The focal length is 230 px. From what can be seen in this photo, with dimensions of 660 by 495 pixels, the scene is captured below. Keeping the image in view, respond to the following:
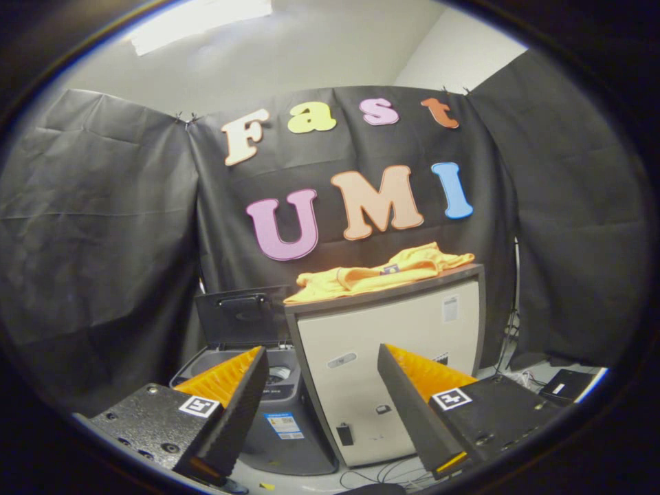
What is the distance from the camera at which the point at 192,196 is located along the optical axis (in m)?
0.839

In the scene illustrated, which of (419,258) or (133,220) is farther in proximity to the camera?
(133,220)

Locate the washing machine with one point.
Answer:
(264, 385)

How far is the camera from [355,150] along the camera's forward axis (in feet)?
2.971

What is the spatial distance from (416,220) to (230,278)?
0.845 metres

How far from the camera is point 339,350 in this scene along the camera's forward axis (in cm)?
37.6

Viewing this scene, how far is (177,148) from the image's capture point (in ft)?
2.632

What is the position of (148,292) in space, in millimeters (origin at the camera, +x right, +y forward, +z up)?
(-600, 551, -163)

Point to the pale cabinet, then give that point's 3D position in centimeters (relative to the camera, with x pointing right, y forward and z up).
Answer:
[364,385], at (7.5, 38.0, -32.6)

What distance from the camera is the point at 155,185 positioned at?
665 mm

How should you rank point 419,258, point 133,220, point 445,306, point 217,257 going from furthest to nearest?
point 217,257, point 133,220, point 419,258, point 445,306

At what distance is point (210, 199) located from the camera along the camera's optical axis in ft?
2.928

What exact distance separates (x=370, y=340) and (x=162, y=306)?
2.304 ft

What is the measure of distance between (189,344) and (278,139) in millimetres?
1072

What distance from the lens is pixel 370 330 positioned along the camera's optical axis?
37.5 centimetres

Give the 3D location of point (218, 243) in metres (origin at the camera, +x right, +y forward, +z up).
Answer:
(-0.481, 0.889, 0.023)

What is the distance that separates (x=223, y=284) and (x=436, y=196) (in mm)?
1031

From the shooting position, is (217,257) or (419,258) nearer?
(419,258)

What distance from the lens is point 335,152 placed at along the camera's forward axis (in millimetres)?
902
